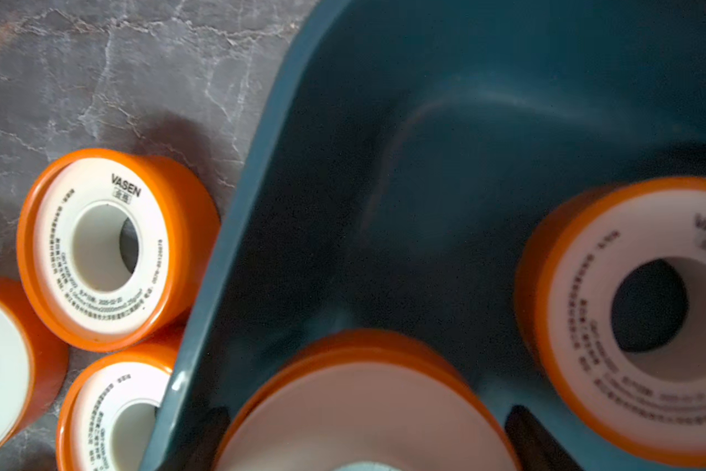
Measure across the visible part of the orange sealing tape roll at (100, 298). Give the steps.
True size ≈ 7.2 cm
Edges: (77, 346), (141, 156)
Apparent size = √((141 - 77)² + (346 - 156)²) = 200 px
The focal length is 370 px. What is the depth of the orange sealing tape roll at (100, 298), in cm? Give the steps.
Distance from the camera = focal length · true size / apparent size = 370 · 7.2 / 200 = 13.3 cm
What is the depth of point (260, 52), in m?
0.151
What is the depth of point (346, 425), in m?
0.076
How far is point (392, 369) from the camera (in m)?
0.076
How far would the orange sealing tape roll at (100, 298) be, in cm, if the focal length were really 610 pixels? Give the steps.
Distance from the camera = focal length · true size / apparent size = 610 · 7.2 / 200 = 22.0 cm
